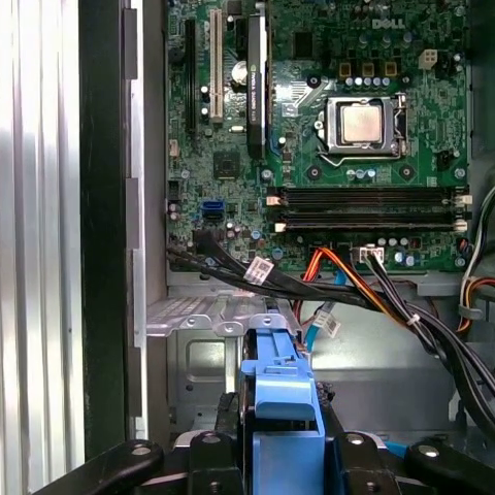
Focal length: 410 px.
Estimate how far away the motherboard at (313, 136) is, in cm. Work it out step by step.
Real span ~ 24.3 cm
Edges: (169, 136), (467, 136)
Apparent span = 467 - 169 = 298 px
Distance from the camera = focal length * real span / apparent span = 410 * 24.3 / 298 = 33.4 cm
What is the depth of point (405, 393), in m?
0.350
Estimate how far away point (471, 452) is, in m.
0.331
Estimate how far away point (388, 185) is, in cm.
33.0
